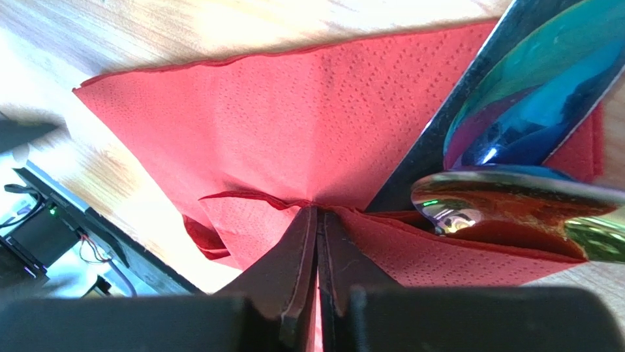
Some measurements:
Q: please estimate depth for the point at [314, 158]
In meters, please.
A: 0.128 m
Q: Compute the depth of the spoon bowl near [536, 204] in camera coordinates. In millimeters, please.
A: 85 mm
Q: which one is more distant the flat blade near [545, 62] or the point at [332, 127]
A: the point at [332, 127]
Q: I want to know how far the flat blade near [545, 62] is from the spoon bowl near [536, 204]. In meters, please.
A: 0.031 m
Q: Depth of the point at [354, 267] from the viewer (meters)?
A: 0.092 m
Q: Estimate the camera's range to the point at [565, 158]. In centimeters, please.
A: 7.7 cm
